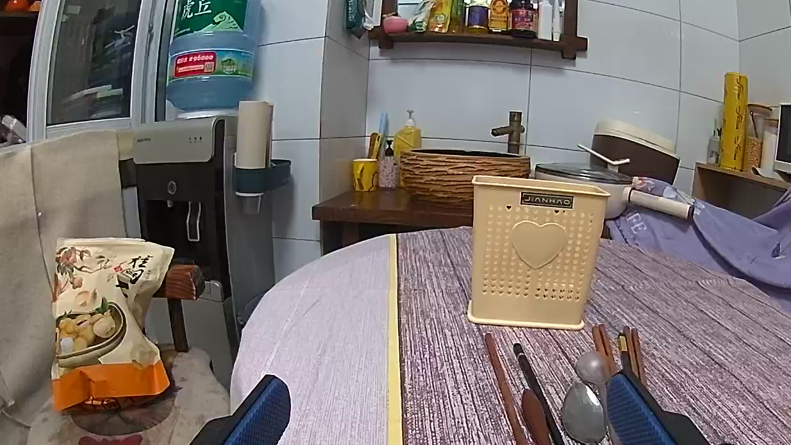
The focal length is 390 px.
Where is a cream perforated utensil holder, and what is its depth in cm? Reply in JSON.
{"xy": [534, 231], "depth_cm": 39.3}
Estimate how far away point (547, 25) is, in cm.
114.5
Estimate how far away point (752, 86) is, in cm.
107.5
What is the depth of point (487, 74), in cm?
129.9
